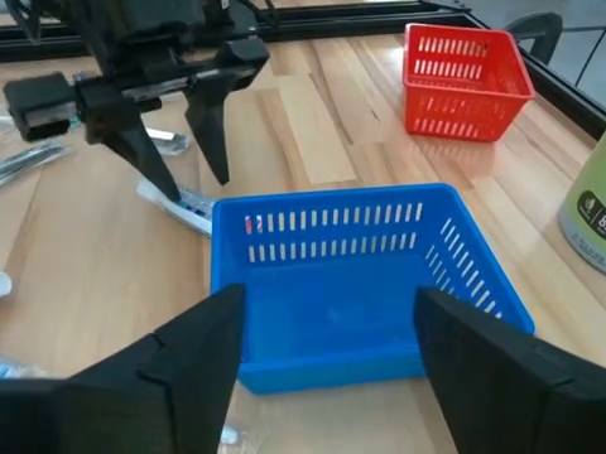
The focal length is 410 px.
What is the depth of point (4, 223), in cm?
31.6
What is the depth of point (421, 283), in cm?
27.6
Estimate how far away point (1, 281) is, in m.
0.258
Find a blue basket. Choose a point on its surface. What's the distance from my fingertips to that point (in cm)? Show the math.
Where the fingertips would meet: at (339, 299), depth ≈ 10.9 cm
Blue basket: at (332, 252), depth ≈ 28.5 cm
Forward = object depth - fingertip depth = 28.5 - 10.9 = 17.6 cm
Right of the fingertips ≈ 1.2 cm
Down from the fingertips ≈ -0.2 cm
Straight-line distance = sqrt(forward^2 + right^2 + down^2) = sqrt(17.6^2 + 1.2^2 + (-0.2)^2) = 17.6 cm
